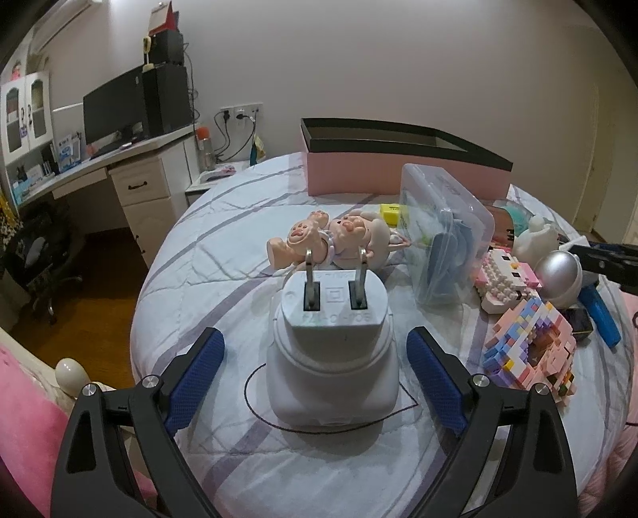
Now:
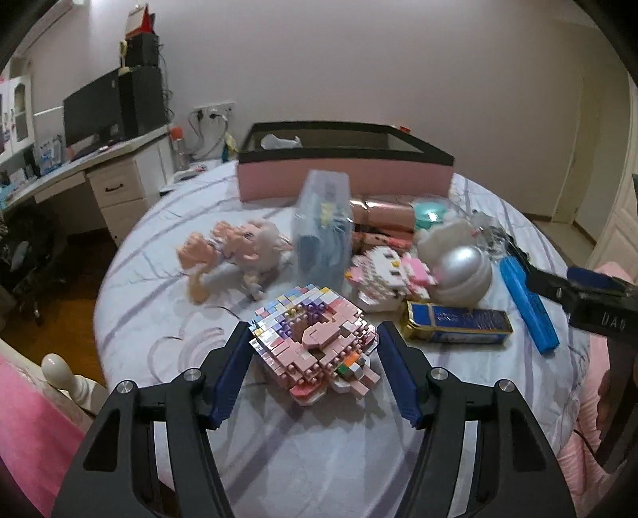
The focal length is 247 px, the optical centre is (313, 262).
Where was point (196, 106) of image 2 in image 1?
[223, 106]
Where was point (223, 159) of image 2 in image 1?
[252, 161]
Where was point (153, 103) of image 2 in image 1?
[178, 102]
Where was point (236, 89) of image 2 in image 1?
[263, 90]
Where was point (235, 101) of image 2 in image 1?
[262, 102]
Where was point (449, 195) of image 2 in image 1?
[506, 200]
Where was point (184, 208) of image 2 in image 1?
[243, 199]
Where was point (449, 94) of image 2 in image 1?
[474, 100]
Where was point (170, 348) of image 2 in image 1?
hidden
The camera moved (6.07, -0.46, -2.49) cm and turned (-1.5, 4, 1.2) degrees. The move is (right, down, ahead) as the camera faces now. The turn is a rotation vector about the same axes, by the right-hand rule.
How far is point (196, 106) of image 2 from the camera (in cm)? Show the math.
Match in image 1: (223, 106)
Lens distortion: too large to triangulate
Estimated depth ≈ 108.4 cm
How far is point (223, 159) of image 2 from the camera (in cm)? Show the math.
Match in image 1: (252, 161)
Lens distortion: too large to triangulate
Estimated depth ≈ 115.9 cm
